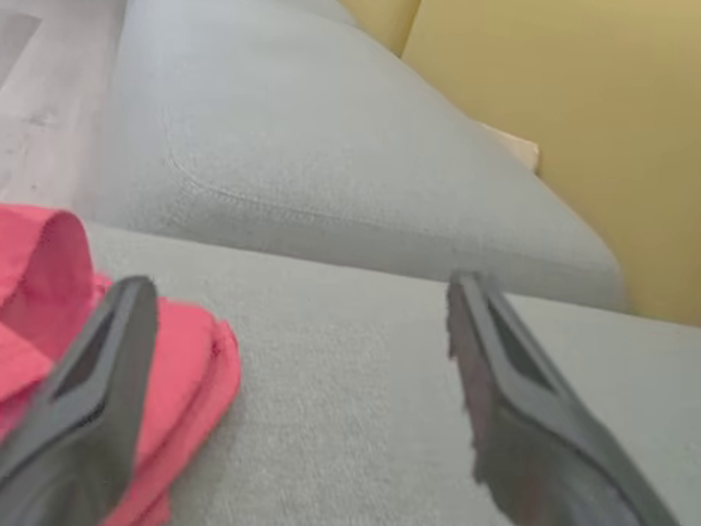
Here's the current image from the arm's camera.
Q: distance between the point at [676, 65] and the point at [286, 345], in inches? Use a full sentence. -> Taking depth into account, the point at [676, 65] and the point at [286, 345] are 29.2in apart.
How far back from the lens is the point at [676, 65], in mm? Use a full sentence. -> The distance from the camera to the point at [676, 65] is 915mm.
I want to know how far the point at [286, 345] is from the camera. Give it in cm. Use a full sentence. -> The camera sees the point at [286, 345] at a depth of 38.6cm.
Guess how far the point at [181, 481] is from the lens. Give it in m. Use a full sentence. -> Looking through the camera, the point at [181, 481] is about 0.280m away.
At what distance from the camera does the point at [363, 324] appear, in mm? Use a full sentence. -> From the lens, the point at [363, 324] is about 440mm away.
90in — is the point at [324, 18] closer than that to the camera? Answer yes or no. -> yes
